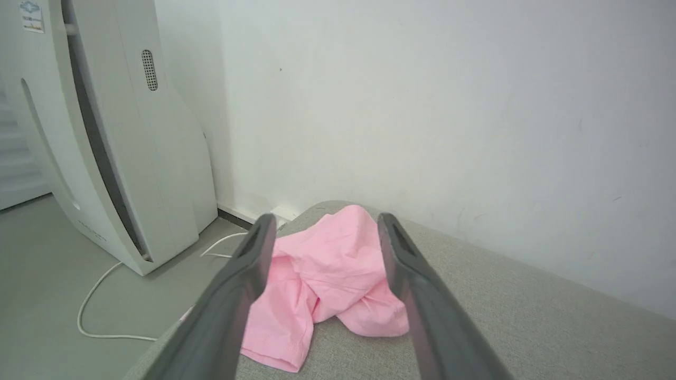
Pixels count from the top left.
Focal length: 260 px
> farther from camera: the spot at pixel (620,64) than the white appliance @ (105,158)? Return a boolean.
False
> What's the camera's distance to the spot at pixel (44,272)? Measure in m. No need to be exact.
Approx. 0.73 metres
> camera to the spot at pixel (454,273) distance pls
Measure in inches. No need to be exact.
Approx. 15 inches
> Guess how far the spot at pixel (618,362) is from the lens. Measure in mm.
Approx. 279 millimetres
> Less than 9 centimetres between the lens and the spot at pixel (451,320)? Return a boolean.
True
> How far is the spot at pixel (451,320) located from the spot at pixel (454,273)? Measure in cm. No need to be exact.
Approx. 37 centimetres
